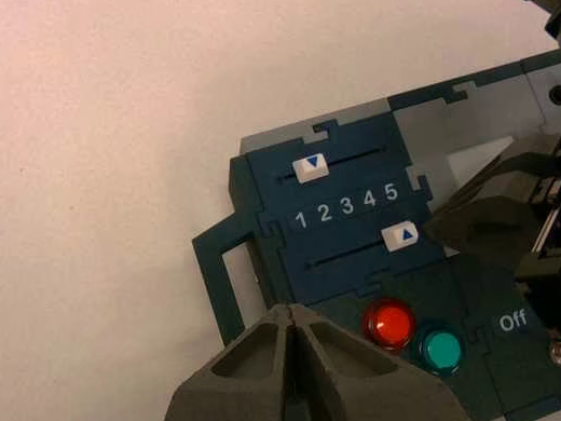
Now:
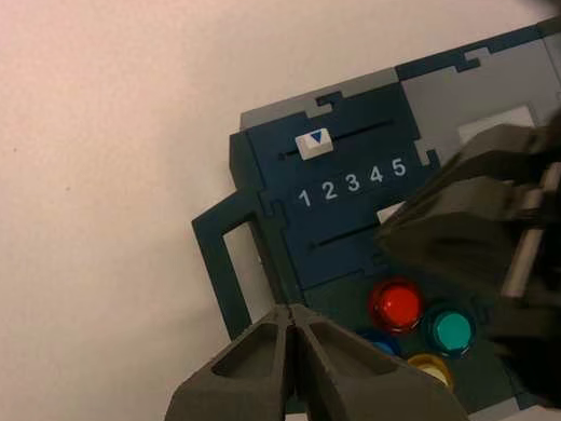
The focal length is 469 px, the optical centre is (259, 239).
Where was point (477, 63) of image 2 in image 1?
[464, 95]
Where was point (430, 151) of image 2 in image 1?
[421, 177]
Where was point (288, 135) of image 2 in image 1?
[286, 160]
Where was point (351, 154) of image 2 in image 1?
[344, 179]
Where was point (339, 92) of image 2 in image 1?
[334, 120]
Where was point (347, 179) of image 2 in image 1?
[342, 202]
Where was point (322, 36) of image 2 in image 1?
[318, 68]
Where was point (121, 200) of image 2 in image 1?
[123, 220]
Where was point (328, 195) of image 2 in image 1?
[323, 217]
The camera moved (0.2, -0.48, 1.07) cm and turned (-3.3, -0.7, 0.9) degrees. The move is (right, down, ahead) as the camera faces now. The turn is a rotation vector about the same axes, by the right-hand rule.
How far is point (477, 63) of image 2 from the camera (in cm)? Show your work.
In image 1: (464, 95)
Lens distortion: small
Corrected for the turn = (464, 95) rotated by (3.3, 0.7, -0.9) degrees = (472, 61)
Parallax in x = 472 - 477 = -5 px, too small to triangulate
Depth by eye ≈ 28.6 cm
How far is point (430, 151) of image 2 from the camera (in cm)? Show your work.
In image 1: (421, 177)
Lens distortion: small
Corrected for the turn = (421, 177) rotated by (3.3, 0.7, -0.9) degrees = (428, 146)
Parallax in y = 146 - 151 = -5 px, too small to triangulate
Depth by eye ≈ 27.9 cm
